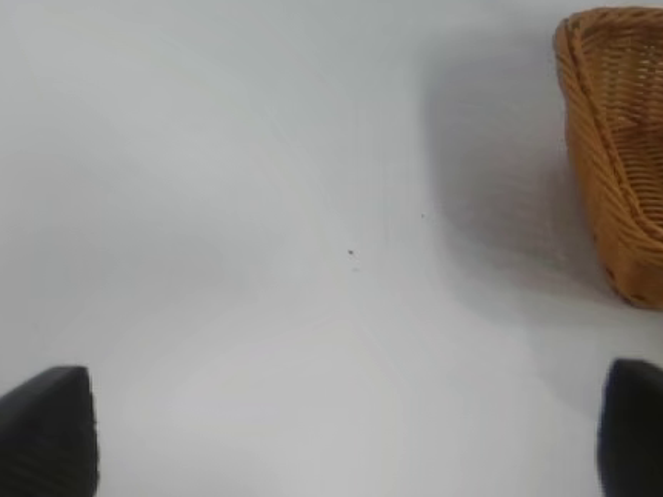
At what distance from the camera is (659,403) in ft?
0.34

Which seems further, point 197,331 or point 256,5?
point 256,5

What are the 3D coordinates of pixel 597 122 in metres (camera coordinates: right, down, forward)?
(0.143, -0.068, 0.424)

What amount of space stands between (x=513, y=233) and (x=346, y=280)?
108mm

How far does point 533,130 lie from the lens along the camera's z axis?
53.4 cm

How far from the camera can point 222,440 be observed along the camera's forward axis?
0.39m

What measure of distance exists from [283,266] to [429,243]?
0.289ft

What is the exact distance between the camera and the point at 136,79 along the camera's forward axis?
0.55 metres

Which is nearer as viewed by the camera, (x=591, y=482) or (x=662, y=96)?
(x=591, y=482)

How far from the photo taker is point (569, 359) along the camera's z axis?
1.398 feet

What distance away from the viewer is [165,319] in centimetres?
43.1

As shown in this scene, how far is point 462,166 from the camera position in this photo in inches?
20.09

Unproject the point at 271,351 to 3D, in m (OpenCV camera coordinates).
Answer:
(-0.032, 0.055, 0.421)

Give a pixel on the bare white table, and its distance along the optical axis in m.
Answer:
[242,213], 0.479 m

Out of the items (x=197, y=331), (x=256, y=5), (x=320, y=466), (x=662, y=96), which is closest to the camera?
(x=320, y=466)

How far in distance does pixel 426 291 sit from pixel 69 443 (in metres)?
0.35

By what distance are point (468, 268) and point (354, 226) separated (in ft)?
0.24

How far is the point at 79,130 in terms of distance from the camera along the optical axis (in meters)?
0.52
